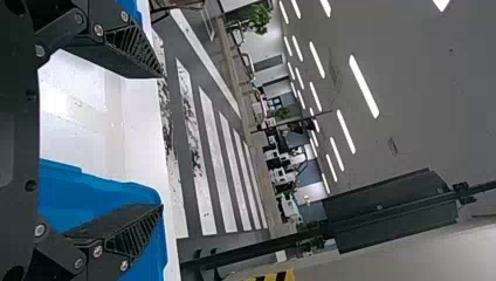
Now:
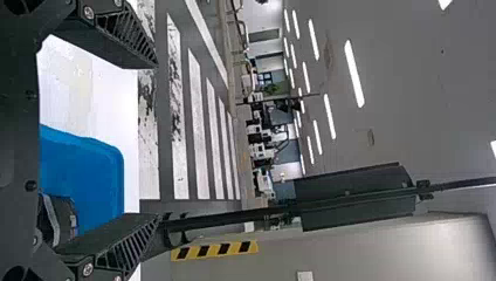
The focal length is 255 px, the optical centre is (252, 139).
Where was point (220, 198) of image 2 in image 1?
[247, 229]
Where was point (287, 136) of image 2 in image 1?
[305, 157]
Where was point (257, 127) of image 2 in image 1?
[275, 151]
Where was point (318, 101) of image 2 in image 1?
[332, 118]
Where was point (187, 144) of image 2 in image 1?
[209, 178]
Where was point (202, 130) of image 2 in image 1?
[221, 162]
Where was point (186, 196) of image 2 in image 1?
[214, 231]
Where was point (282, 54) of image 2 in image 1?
[288, 78]
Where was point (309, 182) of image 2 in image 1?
[336, 200]
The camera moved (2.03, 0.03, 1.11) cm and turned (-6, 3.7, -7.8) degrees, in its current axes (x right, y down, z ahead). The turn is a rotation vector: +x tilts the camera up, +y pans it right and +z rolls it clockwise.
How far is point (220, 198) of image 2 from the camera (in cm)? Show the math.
Same point in image 1: (247, 229)
Lens distortion: small
Without the rotation = (247, 229) rotated by (6, -3.7, 7.8) degrees = (221, 198)
Parallax in x = 221 − 220 = 1 px, too small to triangulate
Estimated depth ≈ 450.2 cm
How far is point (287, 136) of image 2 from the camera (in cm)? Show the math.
Same point in image 1: (305, 157)
Lens distortion: small
Without the rotation = (305, 157) rotated by (6, -3.7, 7.8) degrees = (287, 136)
Parallax in x = 287 − 287 = 0 px, too small to triangulate
Estimated depth ≈ 810.1 cm
